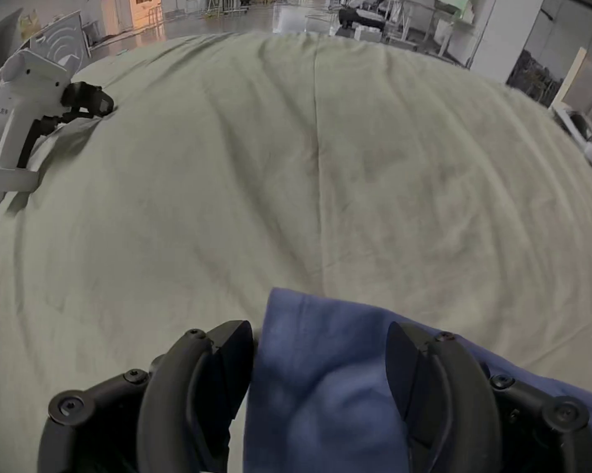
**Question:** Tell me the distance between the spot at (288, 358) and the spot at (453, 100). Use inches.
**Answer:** around 17.3 in

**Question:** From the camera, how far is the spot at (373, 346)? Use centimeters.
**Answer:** around 10.9 cm

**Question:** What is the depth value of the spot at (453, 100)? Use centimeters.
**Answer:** around 29.6 cm

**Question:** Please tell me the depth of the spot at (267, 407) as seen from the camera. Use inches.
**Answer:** around 3.7 in

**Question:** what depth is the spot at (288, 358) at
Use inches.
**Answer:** around 4.1 in

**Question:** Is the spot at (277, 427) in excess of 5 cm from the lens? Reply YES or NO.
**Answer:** YES

